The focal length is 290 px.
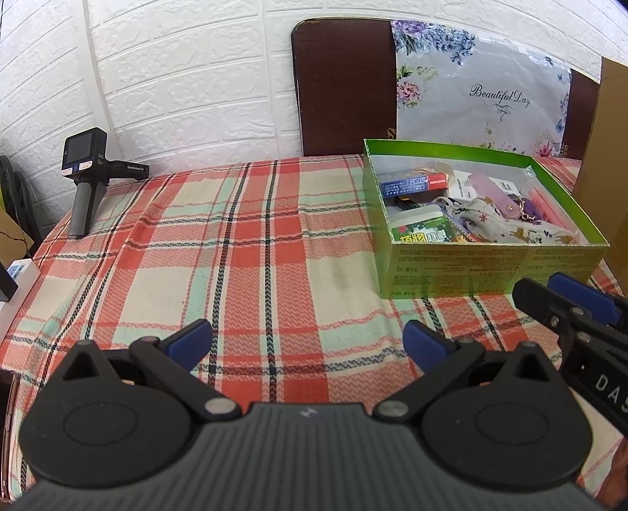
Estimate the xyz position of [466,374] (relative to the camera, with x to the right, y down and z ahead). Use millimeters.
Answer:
(46, 34, 69)

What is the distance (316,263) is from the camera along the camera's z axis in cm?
29.4

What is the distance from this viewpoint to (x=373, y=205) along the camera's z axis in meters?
0.30

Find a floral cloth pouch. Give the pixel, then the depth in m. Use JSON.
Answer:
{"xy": [506, 228], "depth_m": 0.236}

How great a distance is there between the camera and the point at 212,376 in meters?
0.21

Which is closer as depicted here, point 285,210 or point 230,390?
point 230,390

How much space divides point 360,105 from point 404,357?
410 millimetres

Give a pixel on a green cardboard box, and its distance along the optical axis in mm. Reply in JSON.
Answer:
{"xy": [491, 267], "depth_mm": 219}

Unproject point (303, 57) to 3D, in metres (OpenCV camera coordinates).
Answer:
(-0.004, -0.318, 0.396)

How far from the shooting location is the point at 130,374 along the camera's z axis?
0.251 feet

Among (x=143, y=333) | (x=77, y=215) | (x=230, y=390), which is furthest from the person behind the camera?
(x=77, y=215)

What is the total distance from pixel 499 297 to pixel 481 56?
1.467 feet

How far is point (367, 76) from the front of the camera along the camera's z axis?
414 millimetres

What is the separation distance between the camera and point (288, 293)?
271 mm

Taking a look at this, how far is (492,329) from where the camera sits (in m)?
0.21

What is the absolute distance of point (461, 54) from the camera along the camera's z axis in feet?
1.23

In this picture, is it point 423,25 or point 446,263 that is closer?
point 446,263

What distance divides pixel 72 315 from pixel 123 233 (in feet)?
0.48

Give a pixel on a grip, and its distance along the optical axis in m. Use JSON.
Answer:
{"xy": [86, 177], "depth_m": 0.374}

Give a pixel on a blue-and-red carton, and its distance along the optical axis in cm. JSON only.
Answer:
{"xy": [412, 183], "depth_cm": 32.4}

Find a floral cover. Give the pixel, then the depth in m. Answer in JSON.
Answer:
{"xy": [432, 87], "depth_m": 0.419}

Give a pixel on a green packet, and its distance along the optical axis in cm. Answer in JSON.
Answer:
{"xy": [426, 234], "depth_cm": 25.6}

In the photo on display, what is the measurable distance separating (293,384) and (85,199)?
432mm
